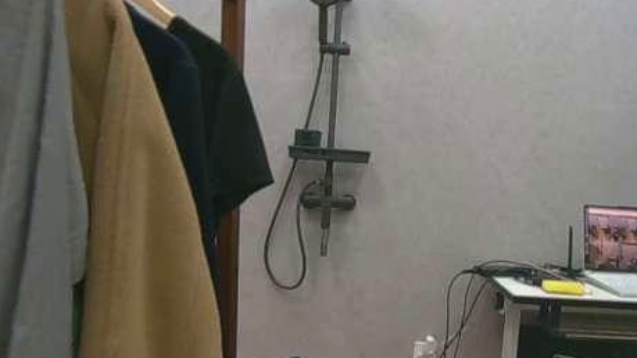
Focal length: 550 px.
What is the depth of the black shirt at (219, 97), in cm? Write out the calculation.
Actual size ≈ 23.3 cm
Opposite edges: (203, 33), (244, 199)
Apparent size = √((244 - 203)² + (199 - 33)²) = 171 px
Depth = focal length · actual size / apparent size = 550 · 23.3 / 171 = 74.9 cm
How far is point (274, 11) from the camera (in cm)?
187.8
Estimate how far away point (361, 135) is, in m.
1.95
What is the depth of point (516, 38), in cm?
194.7
